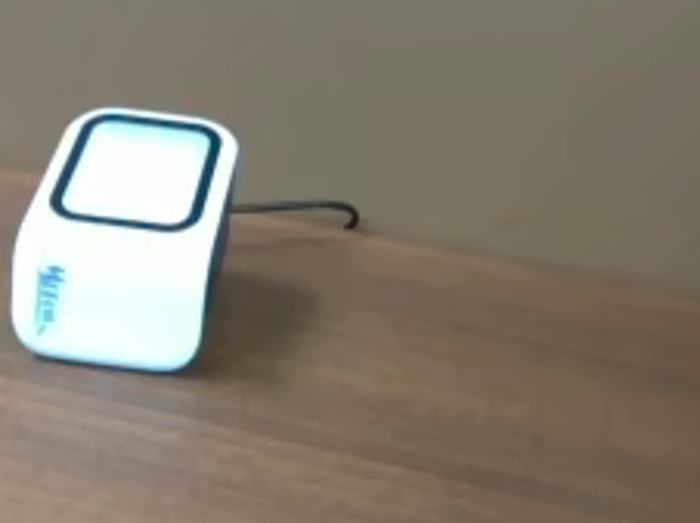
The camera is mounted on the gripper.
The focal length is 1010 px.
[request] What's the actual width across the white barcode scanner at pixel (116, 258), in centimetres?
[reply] 9.1 cm
